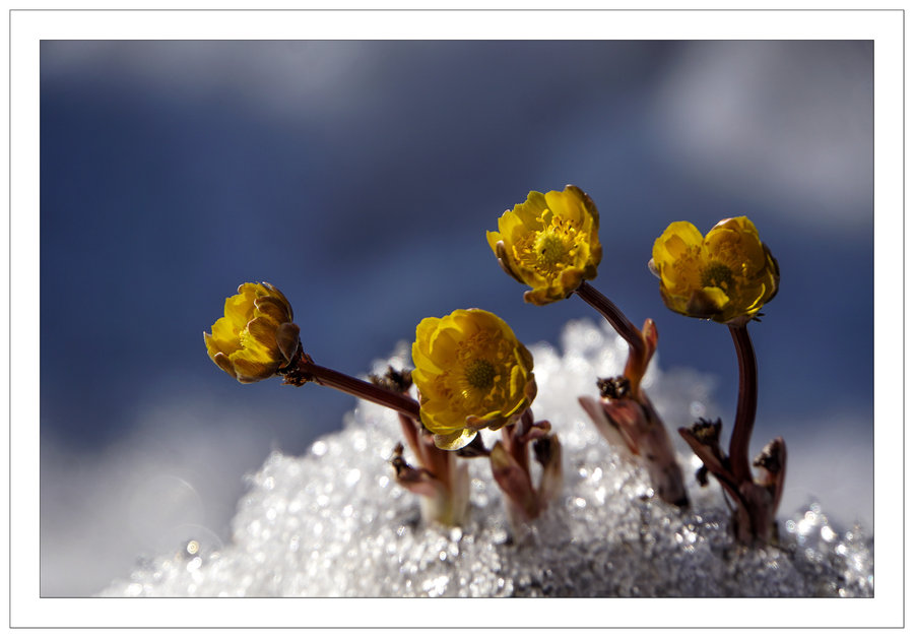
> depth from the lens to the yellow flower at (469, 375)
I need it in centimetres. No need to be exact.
18
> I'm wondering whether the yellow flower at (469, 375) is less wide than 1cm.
no
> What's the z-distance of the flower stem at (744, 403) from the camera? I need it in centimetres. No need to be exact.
20
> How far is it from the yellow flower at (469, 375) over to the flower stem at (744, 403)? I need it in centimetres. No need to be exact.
6
